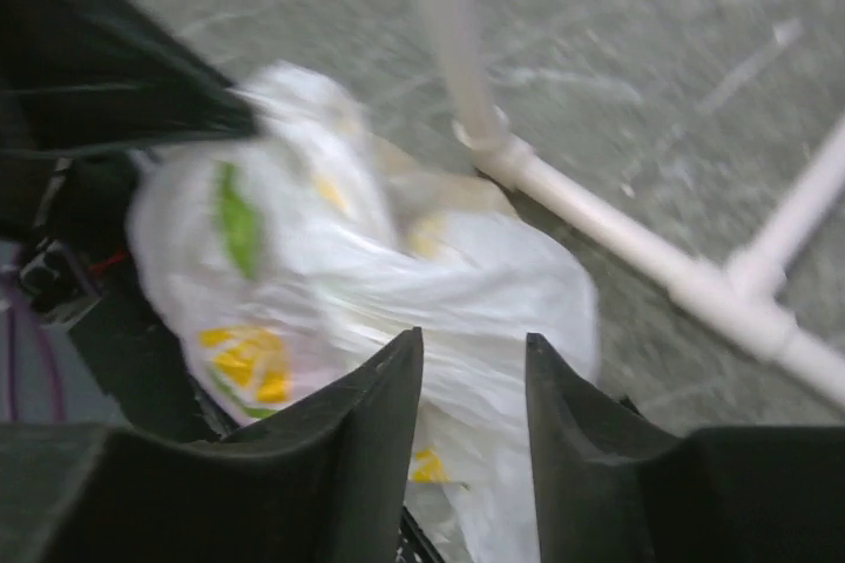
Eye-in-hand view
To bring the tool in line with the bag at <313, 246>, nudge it left.
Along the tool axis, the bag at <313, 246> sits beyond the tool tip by 4.2 cm.
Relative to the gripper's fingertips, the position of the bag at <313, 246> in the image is higher.
